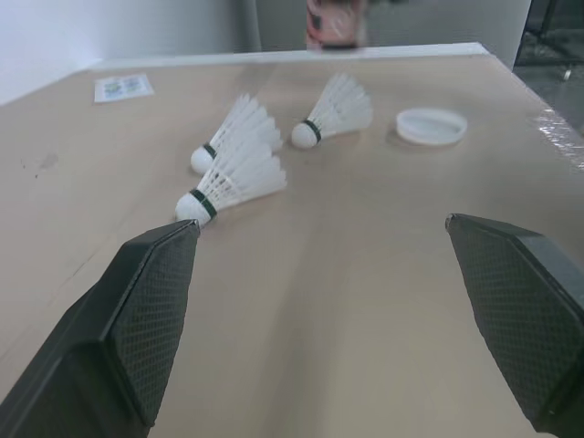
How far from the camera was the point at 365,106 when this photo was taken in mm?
376

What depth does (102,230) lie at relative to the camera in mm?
286

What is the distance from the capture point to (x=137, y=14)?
2.677 feet

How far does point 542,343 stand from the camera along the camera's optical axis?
0.208 feet

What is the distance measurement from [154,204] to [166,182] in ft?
0.127

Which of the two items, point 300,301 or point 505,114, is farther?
point 505,114

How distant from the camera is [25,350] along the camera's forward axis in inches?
7.70

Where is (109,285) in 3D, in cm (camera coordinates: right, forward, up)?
(-3.3, 6.3, -1.2)

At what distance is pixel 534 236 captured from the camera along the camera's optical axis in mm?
72

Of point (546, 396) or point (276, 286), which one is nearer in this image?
point (546, 396)

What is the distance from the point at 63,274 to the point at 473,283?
258 millimetres

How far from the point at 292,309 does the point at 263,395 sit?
54 millimetres

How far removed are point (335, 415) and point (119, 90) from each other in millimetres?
668

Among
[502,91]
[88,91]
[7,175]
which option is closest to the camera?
[7,175]

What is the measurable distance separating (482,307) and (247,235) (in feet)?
0.659

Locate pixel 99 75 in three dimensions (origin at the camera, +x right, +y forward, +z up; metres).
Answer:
(-0.390, 0.713, 0.285)

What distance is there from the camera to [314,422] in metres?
0.154

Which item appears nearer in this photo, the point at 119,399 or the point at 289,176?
the point at 119,399

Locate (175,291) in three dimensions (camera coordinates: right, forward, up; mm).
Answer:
(-26, 80, -16)

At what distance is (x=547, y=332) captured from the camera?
0.062 m

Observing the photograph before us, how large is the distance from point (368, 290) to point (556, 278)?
0.522ft

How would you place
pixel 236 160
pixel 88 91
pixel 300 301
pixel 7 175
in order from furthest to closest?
pixel 88 91 > pixel 7 175 > pixel 236 160 > pixel 300 301

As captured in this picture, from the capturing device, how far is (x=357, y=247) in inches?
9.80
